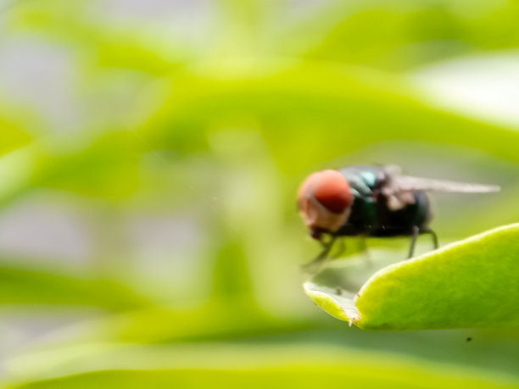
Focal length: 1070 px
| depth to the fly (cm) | 5.6 |
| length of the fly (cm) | 1.0 |
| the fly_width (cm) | 0.4 |
